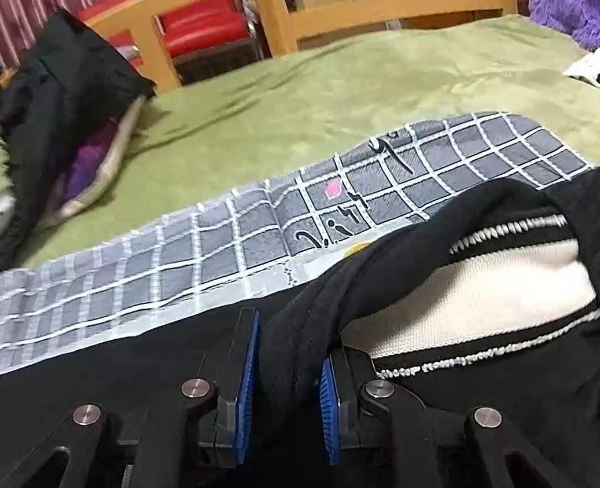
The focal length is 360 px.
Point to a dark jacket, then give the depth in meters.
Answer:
(67, 101), 0.412 meters

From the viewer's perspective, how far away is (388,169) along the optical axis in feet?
1.11

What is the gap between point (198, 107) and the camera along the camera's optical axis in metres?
0.60

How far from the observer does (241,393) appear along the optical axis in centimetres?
8.1

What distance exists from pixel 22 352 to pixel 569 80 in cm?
89.1

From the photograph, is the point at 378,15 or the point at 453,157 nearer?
the point at 453,157

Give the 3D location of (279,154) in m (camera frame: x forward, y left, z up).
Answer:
(0.429, 0.025, 0.110)

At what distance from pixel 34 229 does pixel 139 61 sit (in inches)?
17.50

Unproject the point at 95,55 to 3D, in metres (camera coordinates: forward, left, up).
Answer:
(0.442, 0.324, 0.298)

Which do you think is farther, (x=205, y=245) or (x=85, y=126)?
(x=85, y=126)

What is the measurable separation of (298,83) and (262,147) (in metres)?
0.20

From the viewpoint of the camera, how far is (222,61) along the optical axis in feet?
4.39

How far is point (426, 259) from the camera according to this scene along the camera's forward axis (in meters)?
0.12

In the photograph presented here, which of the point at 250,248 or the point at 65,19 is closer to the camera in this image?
the point at 250,248

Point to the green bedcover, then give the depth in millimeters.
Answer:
(338, 95), 518 millimeters

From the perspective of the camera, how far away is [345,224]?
304 millimetres

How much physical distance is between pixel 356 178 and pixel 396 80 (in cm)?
29.8

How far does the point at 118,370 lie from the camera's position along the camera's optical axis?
219 mm

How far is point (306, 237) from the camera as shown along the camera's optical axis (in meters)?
0.30
